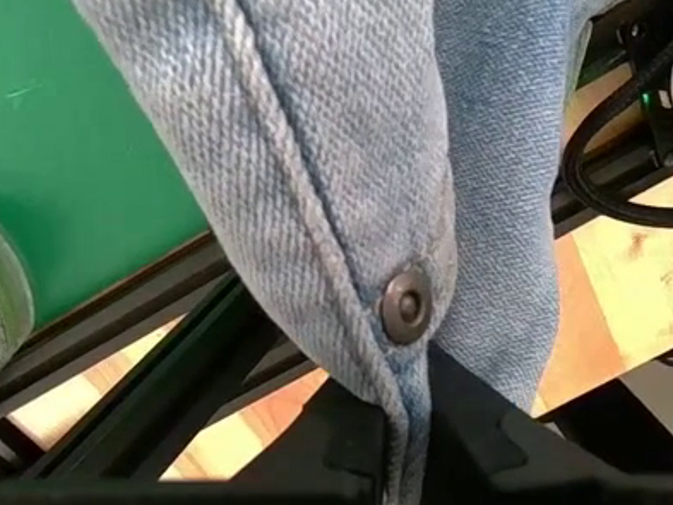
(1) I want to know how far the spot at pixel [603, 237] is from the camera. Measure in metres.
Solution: 0.26 m
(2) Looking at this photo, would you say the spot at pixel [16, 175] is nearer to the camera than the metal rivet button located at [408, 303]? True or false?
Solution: false
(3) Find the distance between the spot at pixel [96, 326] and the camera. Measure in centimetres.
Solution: 24 cm
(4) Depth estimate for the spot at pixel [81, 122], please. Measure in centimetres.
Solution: 22 cm
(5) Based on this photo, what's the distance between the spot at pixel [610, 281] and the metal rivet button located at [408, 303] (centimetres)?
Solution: 23 cm
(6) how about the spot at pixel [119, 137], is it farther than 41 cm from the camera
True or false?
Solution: false
